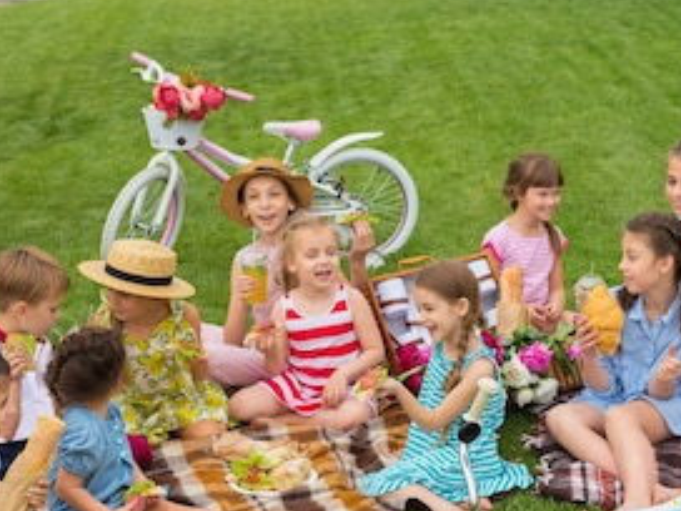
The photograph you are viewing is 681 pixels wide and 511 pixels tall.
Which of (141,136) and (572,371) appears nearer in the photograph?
(572,371)

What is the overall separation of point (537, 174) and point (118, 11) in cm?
1396

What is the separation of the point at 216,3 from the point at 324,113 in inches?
316

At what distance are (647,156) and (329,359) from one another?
5.53 m

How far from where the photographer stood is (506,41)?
1447 centimetres

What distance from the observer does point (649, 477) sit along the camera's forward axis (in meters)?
4.52

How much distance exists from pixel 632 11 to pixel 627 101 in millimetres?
4539

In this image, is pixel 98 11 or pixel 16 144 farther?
pixel 98 11

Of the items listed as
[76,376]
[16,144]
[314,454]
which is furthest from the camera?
[16,144]

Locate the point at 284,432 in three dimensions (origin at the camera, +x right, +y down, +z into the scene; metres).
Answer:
(-0.26, 0.84, 5.59)

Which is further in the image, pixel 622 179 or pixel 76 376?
pixel 622 179

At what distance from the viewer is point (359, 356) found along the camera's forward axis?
18.4 feet

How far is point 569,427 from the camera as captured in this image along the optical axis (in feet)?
16.2

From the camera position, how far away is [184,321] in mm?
5556

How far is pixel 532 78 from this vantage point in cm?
1285

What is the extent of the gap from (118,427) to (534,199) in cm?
262

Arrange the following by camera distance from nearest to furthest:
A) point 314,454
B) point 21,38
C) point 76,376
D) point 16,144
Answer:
point 76,376, point 314,454, point 16,144, point 21,38

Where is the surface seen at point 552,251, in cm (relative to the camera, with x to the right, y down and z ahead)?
(117, -2, 636)

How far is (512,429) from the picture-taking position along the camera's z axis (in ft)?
18.1

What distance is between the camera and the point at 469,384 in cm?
456

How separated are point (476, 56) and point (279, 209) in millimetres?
8109

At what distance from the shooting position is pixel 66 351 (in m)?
4.35

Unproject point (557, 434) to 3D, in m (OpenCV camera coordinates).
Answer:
(0.95, 0.79, 5.03)
